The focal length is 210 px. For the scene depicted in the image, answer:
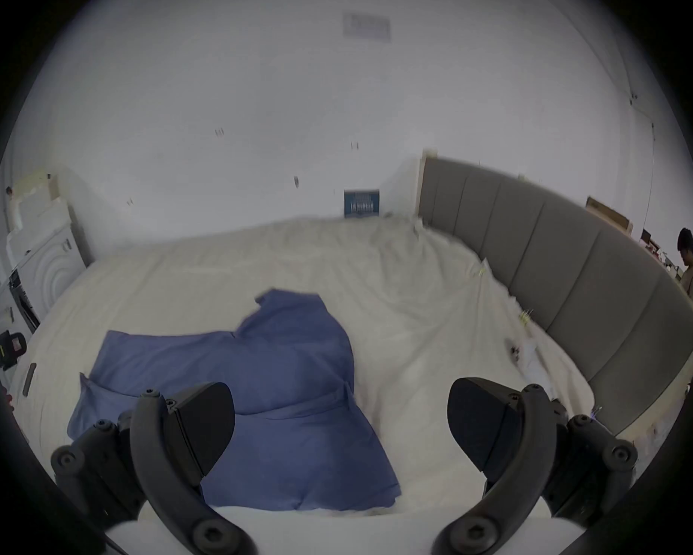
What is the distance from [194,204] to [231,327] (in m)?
0.805

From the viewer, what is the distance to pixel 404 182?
99.9cm

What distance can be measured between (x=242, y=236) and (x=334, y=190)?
1.561 feet

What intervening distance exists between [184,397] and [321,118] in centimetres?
102.1

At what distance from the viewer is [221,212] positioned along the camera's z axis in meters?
0.888

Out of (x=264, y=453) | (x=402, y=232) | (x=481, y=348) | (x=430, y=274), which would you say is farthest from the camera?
(x=402, y=232)

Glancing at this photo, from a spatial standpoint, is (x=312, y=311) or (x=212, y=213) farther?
(x=212, y=213)

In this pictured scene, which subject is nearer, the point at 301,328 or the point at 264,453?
the point at 264,453

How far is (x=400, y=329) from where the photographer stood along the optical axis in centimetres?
40.4

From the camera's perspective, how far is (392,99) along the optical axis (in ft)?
2.460

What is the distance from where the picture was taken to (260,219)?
957 mm

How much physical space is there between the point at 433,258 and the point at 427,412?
0.454m

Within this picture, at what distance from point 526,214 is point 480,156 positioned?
90.6cm

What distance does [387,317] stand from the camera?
430mm

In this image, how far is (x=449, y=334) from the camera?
0.386 m

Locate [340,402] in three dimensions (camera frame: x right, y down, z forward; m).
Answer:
(-0.008, 0.189, 0.286)

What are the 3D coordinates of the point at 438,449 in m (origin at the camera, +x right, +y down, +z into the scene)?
(0.133, 0.246, 0.220)

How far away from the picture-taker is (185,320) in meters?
0.406

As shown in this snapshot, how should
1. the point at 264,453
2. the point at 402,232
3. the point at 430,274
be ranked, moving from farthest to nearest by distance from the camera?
the point at 402,232
the point at 430,274
the point at 264,453

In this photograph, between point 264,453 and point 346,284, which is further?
point 346,284

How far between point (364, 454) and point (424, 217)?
0.854 metres

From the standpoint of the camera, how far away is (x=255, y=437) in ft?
0.754

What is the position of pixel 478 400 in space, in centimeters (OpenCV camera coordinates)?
(5.2, 4.8, 6.4)
